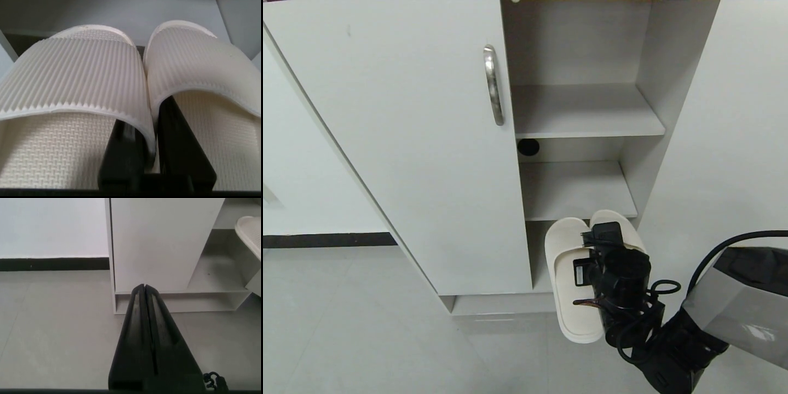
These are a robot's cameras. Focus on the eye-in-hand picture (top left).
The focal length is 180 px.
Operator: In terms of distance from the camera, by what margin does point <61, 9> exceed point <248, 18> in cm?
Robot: 7.7 cm.
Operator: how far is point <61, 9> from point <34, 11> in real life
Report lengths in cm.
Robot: 3.9 cm.
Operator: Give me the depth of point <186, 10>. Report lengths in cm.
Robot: 28.1 cm.
